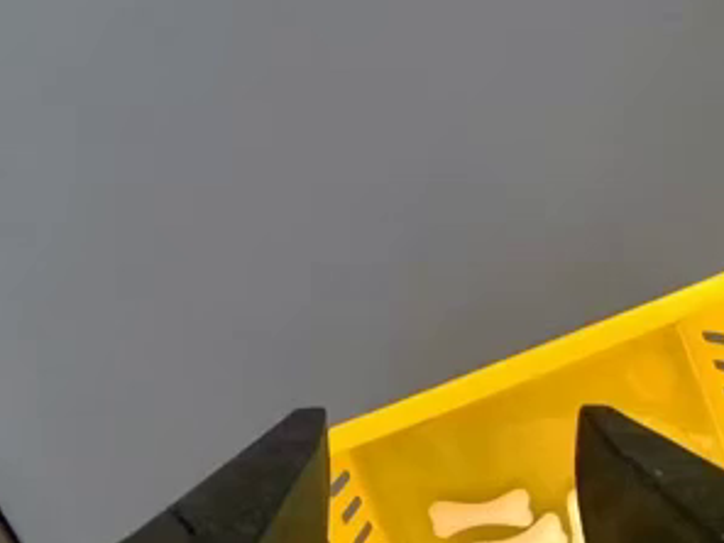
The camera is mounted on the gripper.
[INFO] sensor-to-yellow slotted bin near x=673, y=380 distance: 19.0 cm
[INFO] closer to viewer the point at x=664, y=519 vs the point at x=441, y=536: the point at x=664, y=519
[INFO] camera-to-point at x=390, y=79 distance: 19.5 cm
